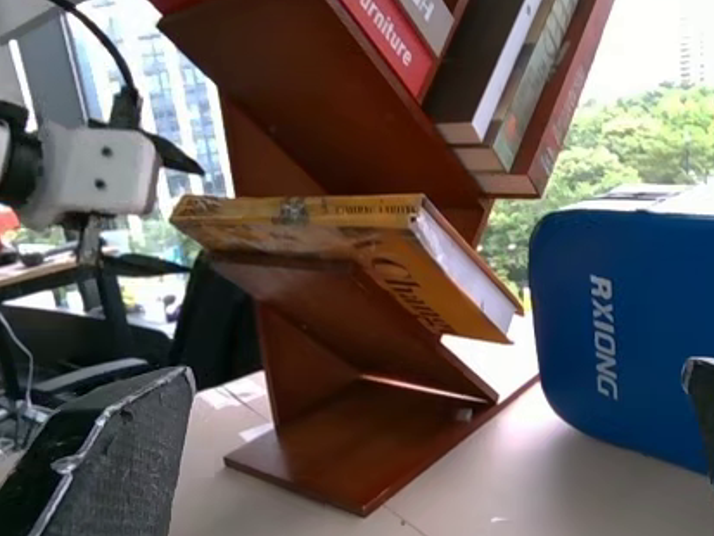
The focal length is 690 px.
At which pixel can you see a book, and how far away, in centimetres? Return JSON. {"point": [331, 223], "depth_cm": 36.5}
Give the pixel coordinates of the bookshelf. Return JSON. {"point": [344, 417]}
